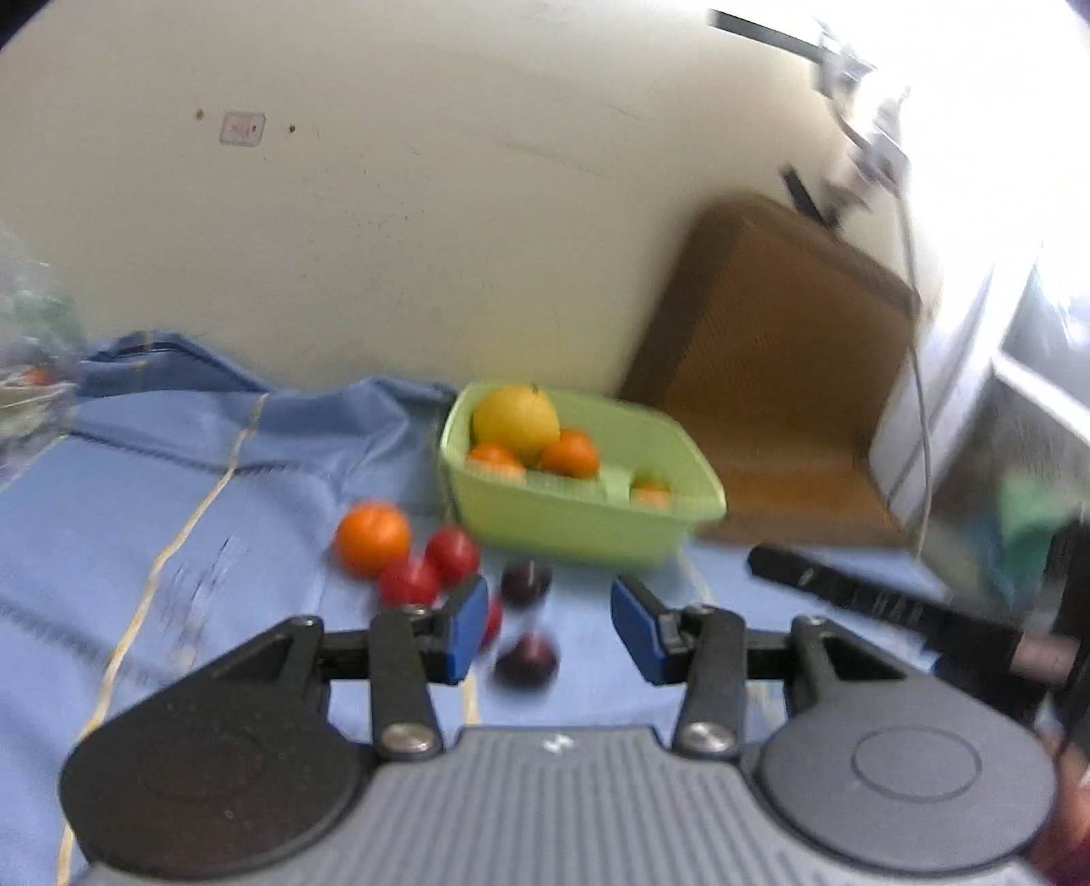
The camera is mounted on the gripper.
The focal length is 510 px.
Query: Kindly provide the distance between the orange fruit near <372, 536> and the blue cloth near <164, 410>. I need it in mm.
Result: It's about 211 mm.
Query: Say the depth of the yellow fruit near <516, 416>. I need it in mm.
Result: Roughly 351 mm.
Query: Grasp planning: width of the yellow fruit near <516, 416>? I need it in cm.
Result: Something like 6.2 cm.
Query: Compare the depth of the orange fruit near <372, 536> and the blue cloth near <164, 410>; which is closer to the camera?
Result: Looks like the orange fruit.
